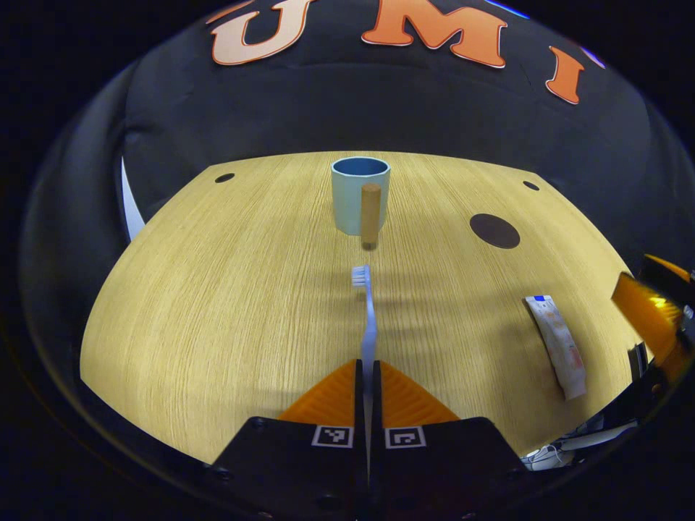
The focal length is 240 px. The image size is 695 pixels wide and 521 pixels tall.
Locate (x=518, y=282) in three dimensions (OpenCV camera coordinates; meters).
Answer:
(0.245, 0.035, 0.266)

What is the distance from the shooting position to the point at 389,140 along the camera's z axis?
571 millimetres

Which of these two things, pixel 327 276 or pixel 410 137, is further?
pixel 410 137

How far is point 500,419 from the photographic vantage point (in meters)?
0.14

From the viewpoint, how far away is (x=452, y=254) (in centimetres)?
30.9

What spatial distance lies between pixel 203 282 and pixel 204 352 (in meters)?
0.12

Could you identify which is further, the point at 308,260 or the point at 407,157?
the point at 407,157

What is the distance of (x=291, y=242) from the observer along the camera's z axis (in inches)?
13.34

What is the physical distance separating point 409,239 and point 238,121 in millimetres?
612

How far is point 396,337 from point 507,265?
0.718ft

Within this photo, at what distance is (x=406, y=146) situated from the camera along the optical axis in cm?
58.5

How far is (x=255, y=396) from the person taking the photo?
0.589ft

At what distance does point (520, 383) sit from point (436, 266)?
0.678ft

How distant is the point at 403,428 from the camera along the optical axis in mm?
66

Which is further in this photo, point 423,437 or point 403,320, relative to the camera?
point 403,320

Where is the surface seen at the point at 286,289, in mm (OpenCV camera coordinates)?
(-76, 40, 276)

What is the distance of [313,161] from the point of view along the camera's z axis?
1.872 ft

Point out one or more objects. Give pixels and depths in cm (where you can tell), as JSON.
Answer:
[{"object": "blue toothbrush", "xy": [370, 334]}, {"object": "wooden desktop", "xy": [208, 289], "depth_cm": 27.7}, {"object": "white toothpaste tube", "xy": [557, 348]}, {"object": "pale blue cup", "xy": [354, 193], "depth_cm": 28.9}, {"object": "dark round coaster", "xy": [494, 231], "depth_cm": 34.5}]
